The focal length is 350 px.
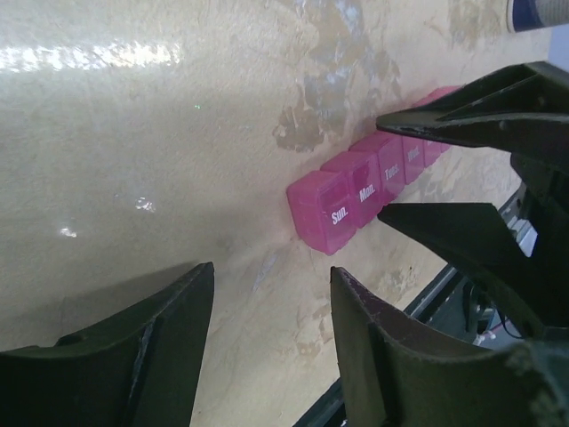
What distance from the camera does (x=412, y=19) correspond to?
244mm

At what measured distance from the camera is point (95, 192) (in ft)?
0.388

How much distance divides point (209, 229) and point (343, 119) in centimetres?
10.8

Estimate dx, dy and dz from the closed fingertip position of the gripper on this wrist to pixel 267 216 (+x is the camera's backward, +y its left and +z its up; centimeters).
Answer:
(-2.9, 0.4, 2.4)

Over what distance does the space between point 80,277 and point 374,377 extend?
0.338 ft

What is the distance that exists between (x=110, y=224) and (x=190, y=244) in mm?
34

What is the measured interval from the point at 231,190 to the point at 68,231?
6.7 cm

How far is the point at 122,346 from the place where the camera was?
0.070m

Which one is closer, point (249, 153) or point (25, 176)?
point (25, 176)

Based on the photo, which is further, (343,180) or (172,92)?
(343,180)

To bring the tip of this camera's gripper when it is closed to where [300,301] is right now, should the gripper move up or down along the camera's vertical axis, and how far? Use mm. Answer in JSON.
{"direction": "down", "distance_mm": 27}

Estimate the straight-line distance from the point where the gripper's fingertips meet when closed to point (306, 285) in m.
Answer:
0.066

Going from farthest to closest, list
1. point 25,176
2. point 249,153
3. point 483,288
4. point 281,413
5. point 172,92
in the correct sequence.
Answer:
point 281,413
point 483,288
point 249,153
point 172,92
point 25,176

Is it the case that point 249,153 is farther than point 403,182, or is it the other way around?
point 403,182

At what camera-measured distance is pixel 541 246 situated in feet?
0.580

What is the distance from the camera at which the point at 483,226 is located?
21.3 cm

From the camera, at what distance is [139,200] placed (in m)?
0.129

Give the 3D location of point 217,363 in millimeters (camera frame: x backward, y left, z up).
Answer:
(-171, 36, -73)

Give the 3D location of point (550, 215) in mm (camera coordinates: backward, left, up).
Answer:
(-169, -128, 0)

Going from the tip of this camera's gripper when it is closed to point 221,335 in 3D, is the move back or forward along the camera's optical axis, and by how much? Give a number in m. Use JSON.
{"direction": "forward", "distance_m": 0.021}

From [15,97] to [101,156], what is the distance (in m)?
0.028

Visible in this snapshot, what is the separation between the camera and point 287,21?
165 millimetres

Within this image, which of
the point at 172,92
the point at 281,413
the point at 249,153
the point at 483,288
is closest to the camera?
the point at 172,92

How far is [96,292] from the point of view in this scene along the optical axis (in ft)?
0.407

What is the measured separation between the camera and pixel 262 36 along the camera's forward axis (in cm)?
15.6

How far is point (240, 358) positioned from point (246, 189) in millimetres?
89

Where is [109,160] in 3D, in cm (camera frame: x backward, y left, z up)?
(-12.0, 6.3, 1.9)
